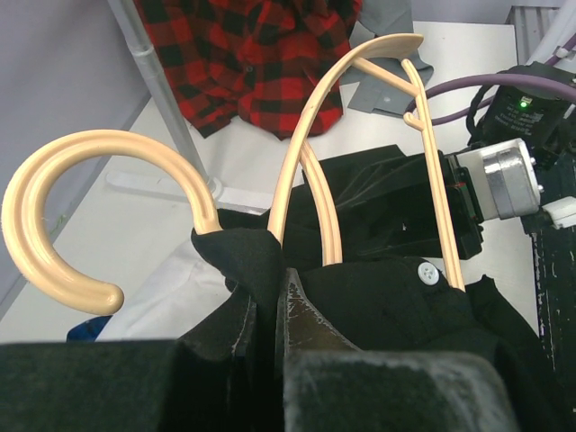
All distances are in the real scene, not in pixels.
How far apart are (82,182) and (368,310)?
640 mm

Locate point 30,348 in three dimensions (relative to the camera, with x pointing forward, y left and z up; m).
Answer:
(0.033, 0.025, -0.012)

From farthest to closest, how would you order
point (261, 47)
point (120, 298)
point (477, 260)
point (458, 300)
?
point (261, 47) → point (477, 260) → point (458, 300) → point (120, 298)

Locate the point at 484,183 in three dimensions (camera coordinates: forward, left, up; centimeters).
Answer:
(24.1, -13.3, 2.5)

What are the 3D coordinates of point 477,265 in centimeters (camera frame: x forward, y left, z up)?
(46.0, -24.5, -6.2)

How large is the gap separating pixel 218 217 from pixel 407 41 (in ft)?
0.620

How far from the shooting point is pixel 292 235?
0.179 m

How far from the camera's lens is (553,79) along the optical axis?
27.6cm

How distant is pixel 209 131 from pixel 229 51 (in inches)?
6.72

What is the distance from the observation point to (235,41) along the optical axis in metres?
0.660

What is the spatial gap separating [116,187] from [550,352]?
0.666 meters

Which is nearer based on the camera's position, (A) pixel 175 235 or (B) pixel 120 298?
(B) pixel 120 298

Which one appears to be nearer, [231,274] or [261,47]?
[231,274]

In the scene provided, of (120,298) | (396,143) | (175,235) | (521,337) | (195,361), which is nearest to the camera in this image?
(195,361)

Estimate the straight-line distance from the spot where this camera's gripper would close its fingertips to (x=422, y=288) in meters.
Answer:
0.069

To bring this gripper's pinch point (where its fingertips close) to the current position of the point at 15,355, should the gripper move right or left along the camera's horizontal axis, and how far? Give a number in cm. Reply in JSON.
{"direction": "left", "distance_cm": 1.8}

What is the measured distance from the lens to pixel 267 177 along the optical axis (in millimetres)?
578

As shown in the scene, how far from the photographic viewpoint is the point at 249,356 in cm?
6.9

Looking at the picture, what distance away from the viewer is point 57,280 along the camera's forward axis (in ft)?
0.339

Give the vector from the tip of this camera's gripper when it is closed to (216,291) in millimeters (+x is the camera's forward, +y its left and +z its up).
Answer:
(245, 77, -56)

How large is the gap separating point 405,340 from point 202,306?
287 mm

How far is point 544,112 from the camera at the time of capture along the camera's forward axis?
27.1 centimetres

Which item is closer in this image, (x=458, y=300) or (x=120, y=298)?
(x=120, y=298)

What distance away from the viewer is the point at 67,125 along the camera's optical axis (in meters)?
0.594

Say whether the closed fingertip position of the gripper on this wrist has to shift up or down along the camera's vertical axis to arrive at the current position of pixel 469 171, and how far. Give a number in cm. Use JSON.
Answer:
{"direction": "up", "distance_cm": 5.9}

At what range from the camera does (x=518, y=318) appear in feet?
1.205

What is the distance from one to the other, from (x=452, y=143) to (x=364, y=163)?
0.154m
